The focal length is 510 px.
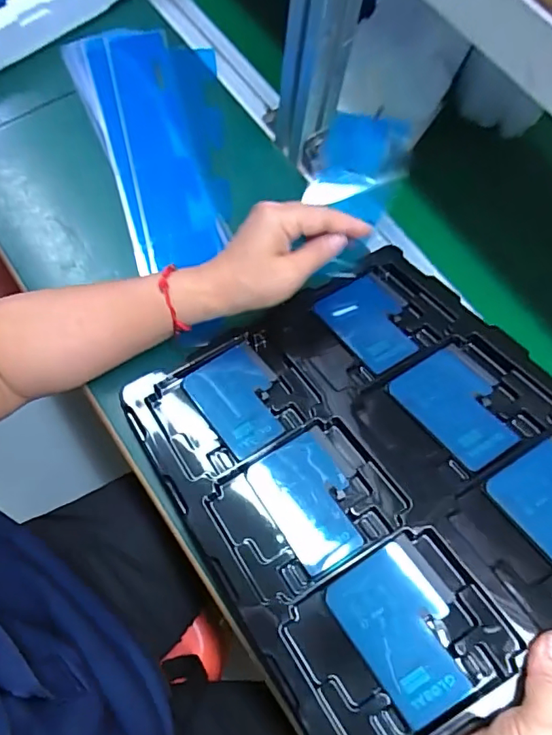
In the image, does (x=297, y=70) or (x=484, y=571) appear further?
(x=297, y=70)

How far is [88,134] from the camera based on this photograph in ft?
1.891

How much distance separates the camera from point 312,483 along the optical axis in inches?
14.33

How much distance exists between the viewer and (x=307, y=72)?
474 millimetres

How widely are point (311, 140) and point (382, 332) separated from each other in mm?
221

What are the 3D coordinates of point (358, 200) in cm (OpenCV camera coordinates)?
(6.6, -13.7, 45.5)

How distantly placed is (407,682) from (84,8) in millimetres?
721

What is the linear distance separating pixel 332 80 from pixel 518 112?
0.696 feet

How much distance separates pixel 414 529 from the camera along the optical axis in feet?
1.100

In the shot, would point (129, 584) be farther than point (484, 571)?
Yes

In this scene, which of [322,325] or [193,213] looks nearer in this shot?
[322,325]

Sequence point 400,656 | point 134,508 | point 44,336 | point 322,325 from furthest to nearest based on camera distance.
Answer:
point 134,508 → point 322,325 → point 44,336 → point 400,656

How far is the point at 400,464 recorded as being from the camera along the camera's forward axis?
370 millimetres

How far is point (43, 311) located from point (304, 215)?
217 millimetres

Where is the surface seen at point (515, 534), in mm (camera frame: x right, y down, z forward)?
(153, 111, 339)

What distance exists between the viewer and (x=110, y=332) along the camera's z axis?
406 millimetres

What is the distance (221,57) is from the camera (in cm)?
61.9

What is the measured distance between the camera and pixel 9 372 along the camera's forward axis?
0.400m

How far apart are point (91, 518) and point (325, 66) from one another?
0.494 m

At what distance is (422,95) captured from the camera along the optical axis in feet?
1.876

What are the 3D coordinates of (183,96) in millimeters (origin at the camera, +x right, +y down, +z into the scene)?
(-106, -293, 580)

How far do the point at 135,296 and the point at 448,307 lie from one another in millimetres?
253

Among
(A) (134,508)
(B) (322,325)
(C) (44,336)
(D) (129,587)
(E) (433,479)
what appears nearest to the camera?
(E) (433,479)
